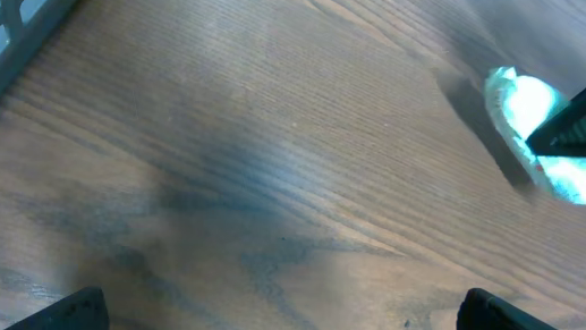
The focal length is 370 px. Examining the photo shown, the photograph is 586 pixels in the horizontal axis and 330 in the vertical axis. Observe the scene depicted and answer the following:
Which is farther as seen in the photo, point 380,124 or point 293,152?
point 380,124

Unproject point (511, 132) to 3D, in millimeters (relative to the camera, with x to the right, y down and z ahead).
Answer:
(158, -24, 272)

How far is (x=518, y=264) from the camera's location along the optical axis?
0.287m

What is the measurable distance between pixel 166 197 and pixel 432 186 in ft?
0.631

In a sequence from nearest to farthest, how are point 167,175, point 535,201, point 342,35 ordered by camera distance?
point 167,175, point 342,35, point 535,201

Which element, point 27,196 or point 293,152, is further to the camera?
point 293,152

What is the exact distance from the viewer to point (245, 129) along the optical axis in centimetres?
22.8

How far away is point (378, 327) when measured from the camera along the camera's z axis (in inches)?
8.57

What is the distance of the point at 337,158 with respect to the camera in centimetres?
25.1

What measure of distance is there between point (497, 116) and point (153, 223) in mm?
250

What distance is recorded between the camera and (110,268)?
16.9 centimetres

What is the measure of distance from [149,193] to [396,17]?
26.7cm

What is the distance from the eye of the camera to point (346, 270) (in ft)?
0.731

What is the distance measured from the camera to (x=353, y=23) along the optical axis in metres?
0.309

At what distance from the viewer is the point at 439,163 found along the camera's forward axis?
0.954 ft

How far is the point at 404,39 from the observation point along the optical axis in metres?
0.330

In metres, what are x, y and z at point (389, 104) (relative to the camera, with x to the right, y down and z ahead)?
(0.075, -0.047, 0.292)

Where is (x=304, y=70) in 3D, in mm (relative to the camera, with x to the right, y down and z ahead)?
(8, -67, 267)

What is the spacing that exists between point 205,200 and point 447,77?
249mm

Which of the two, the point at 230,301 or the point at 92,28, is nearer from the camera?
the point at 230,301

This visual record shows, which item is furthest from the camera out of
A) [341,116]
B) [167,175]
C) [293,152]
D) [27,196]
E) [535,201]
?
[535,201]

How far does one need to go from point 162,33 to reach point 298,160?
0.380 feet

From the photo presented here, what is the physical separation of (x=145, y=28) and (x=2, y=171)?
4.48 inches
